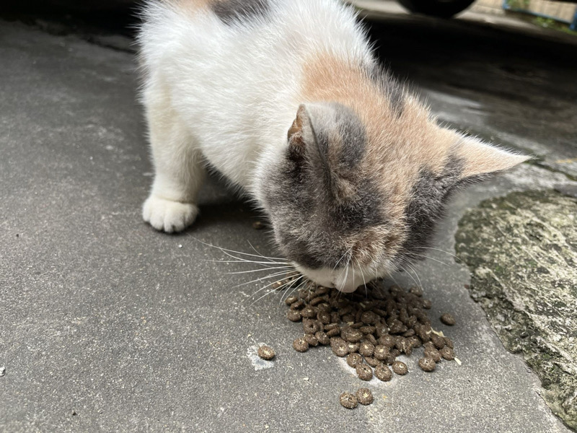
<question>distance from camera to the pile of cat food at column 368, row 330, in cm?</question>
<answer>30.6</answer>
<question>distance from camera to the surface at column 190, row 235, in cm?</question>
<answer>36.0</answer>
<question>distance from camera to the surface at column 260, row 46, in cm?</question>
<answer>30.3</answer>
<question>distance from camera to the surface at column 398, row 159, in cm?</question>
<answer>26.0</answer>
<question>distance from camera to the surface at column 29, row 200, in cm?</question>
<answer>35.2</answer>
